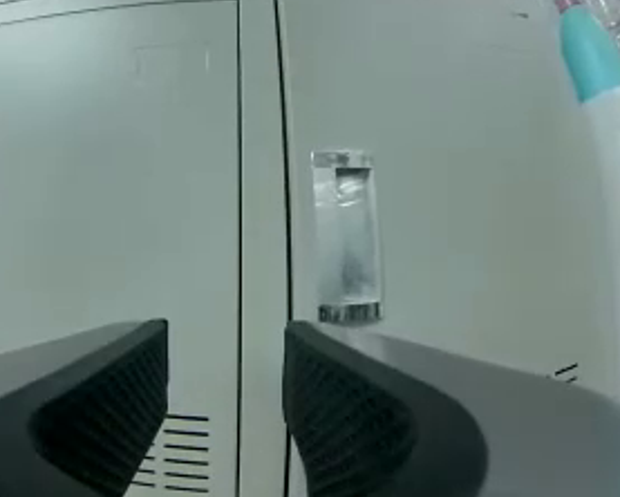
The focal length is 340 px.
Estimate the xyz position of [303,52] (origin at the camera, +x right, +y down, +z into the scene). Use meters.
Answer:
(0.000, -0.147, 0.231)

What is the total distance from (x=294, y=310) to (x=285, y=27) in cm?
21.1

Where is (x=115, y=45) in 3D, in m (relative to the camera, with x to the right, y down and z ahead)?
(-0.151, -0.155, 0.203)

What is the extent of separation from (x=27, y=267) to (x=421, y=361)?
246mm

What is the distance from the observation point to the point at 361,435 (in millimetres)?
84

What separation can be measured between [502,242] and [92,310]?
29.5 centimetres

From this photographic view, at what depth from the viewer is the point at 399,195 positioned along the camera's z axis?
24.1 centimetres

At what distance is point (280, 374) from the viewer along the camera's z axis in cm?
22.4

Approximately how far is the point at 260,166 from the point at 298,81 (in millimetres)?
72

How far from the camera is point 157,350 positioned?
9.7 cm

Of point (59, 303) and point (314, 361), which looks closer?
point (314, 361)

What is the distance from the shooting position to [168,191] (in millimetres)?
212

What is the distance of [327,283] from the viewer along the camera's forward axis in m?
0.230

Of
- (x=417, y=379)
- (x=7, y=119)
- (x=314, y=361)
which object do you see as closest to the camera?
(x=417, y=379)

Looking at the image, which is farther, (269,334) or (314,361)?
(269,334)

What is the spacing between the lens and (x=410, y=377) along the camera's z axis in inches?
3.32

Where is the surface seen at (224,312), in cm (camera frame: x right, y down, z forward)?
(-5.3, 4.2, 21.8)

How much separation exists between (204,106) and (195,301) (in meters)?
0.136

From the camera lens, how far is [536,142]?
266 mm

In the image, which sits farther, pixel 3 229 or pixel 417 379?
pixel 3 229

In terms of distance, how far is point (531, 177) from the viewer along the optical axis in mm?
263

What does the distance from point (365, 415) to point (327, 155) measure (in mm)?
181

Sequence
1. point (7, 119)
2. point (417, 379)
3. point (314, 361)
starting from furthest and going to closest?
point (7, 119) → point (314, 361) → point (417, 379)
